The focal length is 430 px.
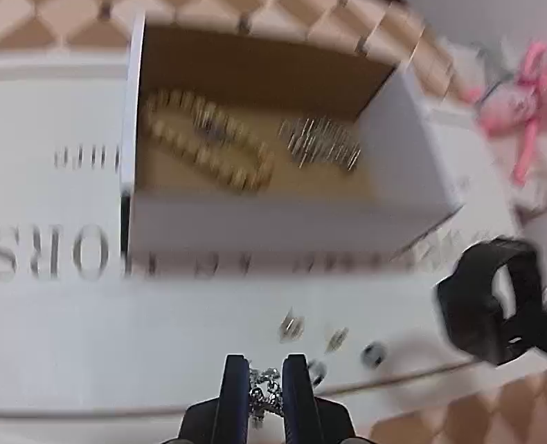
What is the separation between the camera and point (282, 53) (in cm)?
25.8

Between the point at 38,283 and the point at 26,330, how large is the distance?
0.087 ft

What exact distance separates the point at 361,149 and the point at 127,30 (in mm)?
207

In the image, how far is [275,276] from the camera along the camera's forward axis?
250mm

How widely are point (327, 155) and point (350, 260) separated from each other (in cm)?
7.9

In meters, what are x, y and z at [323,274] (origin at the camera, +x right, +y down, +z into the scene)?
(0.031, 0.033, 0.261)

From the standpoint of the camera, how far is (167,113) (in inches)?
10.75

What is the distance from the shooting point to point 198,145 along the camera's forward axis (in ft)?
0.871

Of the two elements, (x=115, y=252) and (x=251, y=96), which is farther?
(x=251, y=96)

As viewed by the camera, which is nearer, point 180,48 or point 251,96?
point 180,48

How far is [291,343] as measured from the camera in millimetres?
234

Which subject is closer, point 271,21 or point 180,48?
point 180,48

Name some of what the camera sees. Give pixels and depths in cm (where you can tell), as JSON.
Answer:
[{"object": "wooden bead bracelet", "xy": [212, 145]}, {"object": "cardboard box", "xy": [278, 220], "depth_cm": 20.9}, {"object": "silver chain bracelet", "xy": [263, 399]}]

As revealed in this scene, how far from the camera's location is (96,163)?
24.3cm

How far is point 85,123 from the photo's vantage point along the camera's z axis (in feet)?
0.829

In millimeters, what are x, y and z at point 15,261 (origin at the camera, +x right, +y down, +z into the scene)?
(-140, 19, 201)

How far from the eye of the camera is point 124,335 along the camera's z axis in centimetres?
20.5

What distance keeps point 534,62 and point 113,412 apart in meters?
0.988
